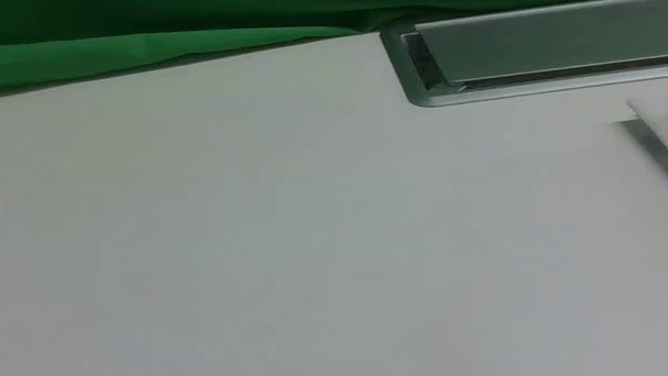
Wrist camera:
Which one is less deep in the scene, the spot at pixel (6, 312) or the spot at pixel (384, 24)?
spot at pixel (6, 312)
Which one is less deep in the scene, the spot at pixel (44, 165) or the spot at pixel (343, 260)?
spot at pixel (343, 260)
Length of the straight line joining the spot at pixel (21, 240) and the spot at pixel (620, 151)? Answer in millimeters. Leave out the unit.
278
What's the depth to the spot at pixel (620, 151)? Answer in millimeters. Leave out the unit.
471
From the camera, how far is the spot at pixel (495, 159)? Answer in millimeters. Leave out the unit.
475
